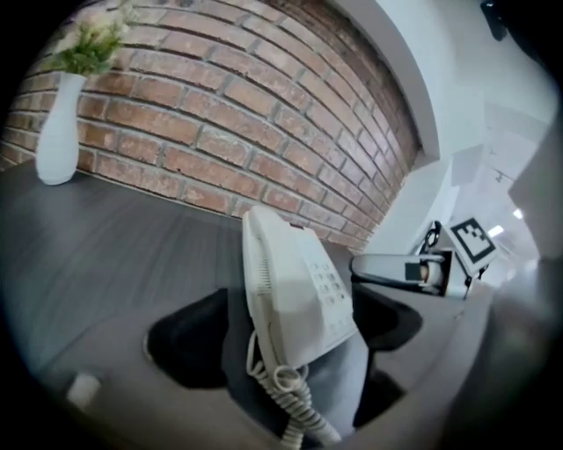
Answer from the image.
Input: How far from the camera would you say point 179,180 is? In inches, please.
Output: 9.2 inches.
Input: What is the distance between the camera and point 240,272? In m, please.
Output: 0.185 metres.
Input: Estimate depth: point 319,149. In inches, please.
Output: 12.7 inches.
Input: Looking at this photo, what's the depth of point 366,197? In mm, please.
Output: 489 millimetres.
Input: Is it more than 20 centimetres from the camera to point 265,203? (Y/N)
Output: Y.
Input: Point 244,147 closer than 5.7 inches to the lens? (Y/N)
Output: N.
